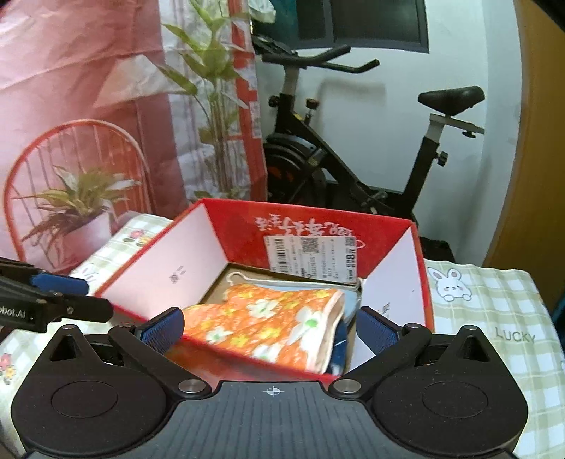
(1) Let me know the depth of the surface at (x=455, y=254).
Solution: 109.4cm
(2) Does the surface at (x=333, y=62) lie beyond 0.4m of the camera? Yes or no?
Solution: yes
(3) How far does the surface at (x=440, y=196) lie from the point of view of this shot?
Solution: 103.3cm
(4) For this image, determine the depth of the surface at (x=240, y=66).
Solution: 77.1cm
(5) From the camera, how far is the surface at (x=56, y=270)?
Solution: 49.0cm
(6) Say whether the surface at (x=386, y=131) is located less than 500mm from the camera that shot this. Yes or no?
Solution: no
